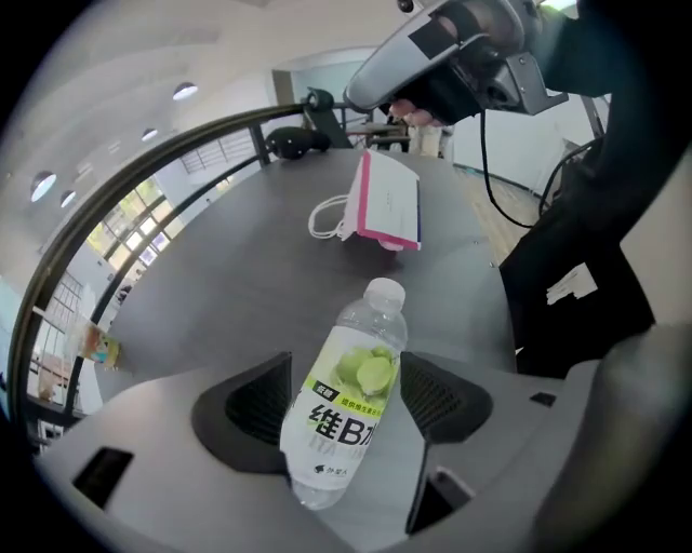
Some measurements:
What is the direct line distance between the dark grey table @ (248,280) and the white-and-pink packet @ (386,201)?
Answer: 23.6cm
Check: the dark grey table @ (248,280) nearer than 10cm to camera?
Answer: No
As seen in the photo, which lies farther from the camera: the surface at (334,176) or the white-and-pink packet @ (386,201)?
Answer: The surface at (334,176)
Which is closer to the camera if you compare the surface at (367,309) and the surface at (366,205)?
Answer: The surface at (367,309)
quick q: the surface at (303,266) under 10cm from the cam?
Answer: No
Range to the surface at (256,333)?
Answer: 18.5cm
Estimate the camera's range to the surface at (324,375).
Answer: 10.7cm
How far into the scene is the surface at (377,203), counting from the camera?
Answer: 18.8cm
